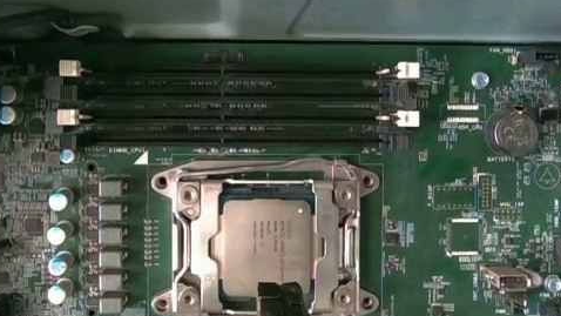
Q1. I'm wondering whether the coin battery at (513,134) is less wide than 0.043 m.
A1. Yes

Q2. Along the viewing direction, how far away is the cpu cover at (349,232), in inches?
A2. 8.1 in

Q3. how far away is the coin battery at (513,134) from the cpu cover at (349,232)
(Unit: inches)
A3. 3.4 in

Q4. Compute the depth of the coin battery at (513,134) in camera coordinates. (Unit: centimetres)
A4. 20.9 cm

